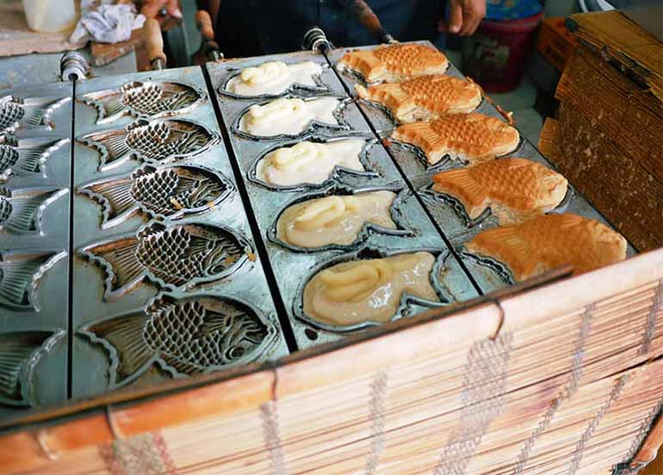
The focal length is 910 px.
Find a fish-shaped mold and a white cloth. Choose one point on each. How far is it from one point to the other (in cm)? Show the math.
Fish-shaped mold: at (182, 336), depth ≈ 71.6 cm
White cloth: at (108, 24), depth ≈ 131.1 cm
Offset in the image plane ≈ 43.4 cm
Depth offset = 131.1 - 71.6 = 59.5 cm
Distance = √(offset in the image plane² + depth offset²) = √(43.4² + 59.5²) = 73.6 cm
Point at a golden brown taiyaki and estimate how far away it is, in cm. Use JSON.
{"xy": [551, 245], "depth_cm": 75.0}
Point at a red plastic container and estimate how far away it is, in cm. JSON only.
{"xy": [499, 52], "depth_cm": 178.4}
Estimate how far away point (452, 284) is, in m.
0.743
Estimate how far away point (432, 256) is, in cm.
76.2
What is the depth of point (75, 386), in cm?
67.4
